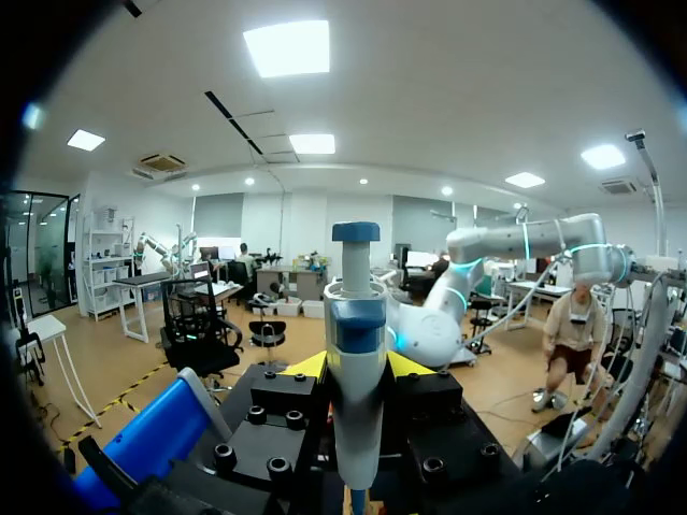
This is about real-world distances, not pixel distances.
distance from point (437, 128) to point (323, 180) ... 2.65 metres
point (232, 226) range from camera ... 5.28 metres
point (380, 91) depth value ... 1.68 metres
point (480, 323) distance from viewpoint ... 2.29 metres
